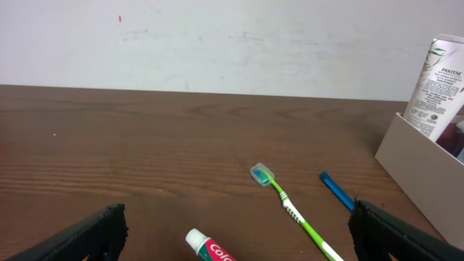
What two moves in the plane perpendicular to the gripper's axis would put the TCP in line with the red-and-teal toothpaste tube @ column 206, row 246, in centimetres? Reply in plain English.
The in-plane displacement from the gripper axis to the red-and-teal toothpaste tube @ column 206, row 246 amounts to 2.6 cm left and 13.5 cm down.
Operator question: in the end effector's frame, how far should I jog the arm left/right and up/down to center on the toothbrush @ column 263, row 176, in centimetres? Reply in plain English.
In gripper coordinates, pointing the fingers straight at the toothbrush @ column 263, row 176 calls for a shift of 4.4 cm right and 14.0 cm down.
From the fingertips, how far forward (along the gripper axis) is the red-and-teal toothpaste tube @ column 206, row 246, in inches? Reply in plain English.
The remaining forward travel before the fingers are even with the red-and-teal toothpaste tube @ column 206, row 246 is 3.5 in.
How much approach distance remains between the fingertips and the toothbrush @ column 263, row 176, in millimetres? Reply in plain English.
In the pointing direction, the distance still to close between the jaws and the toothbrush @ column 263, row 176 is 211 mm.
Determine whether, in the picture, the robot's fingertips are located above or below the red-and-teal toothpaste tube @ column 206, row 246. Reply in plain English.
The robot's fingertips appear above the red-and-teal toothpaste tube @ column 206, row 246 in the picture.
